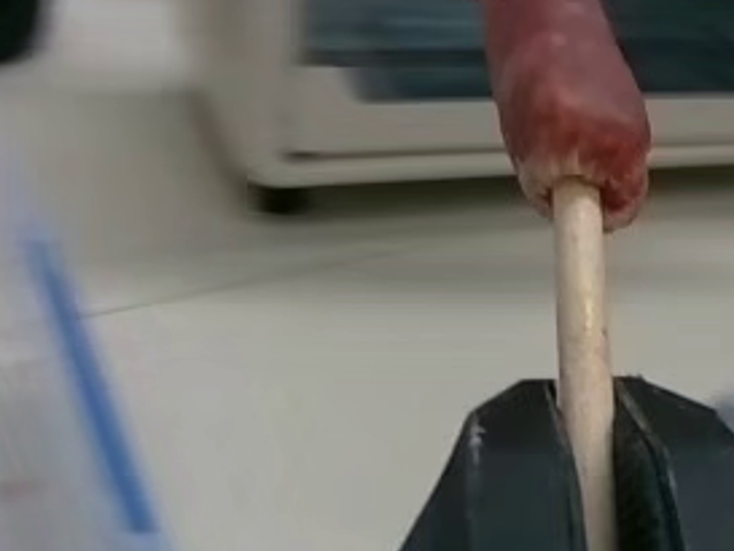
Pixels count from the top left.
Judge whether the sausage at pixel 555,1 lies more than 9 cm away from the camera. Answer yes or no.

Yes.

Depth reading at the spot at 676,485 in cm? Leave out the unit.

7.1

Find the distance between the wooden skewer at pixel 579,307 and the camera. In cm, please. Leave out the unit.

10.3

